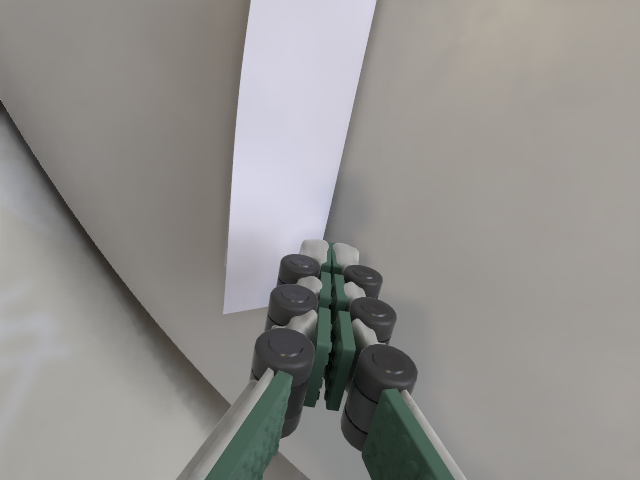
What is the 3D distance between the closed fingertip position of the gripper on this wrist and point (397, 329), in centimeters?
8.5

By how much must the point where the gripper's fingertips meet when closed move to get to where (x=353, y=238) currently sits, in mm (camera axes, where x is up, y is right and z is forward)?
(18, 16, 53)

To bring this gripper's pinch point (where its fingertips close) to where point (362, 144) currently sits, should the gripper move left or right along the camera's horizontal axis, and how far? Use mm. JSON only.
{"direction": "right", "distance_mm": 19}

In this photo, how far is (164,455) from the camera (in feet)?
0.859

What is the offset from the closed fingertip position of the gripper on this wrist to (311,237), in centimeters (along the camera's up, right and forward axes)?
(1.8, -0.7, 4.9)

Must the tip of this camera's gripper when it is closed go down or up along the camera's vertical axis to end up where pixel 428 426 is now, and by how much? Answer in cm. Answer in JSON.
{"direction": "down", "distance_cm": 2.1}

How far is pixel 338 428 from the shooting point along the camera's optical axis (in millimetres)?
247

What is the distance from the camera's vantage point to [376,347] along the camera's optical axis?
9.5 centimetres

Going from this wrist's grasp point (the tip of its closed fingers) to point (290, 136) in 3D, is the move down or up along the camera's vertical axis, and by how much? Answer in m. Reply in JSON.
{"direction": "up", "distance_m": 0.066}

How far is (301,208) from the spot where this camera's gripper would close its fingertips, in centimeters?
5.2

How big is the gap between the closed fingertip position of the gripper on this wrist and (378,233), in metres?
0.060

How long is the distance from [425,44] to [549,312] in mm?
146

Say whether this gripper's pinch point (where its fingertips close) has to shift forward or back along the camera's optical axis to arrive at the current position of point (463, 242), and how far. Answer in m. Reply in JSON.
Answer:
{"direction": "forward", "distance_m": 0.039}

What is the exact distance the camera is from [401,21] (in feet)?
0.538

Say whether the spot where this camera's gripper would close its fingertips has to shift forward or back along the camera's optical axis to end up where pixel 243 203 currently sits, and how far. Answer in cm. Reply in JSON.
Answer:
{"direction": "forward", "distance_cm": 2.1}

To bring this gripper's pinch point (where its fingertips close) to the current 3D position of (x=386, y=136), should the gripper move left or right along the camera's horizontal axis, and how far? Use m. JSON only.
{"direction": "right", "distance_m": 0.030}

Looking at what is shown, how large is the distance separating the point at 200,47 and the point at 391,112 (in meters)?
0.104

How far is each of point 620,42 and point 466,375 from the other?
174mm

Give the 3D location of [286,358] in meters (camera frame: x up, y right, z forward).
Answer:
(-0.027, -0.008, 0.084)

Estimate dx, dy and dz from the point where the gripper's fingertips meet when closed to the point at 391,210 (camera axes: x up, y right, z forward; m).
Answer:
(0.033, 0.035, 0.043)
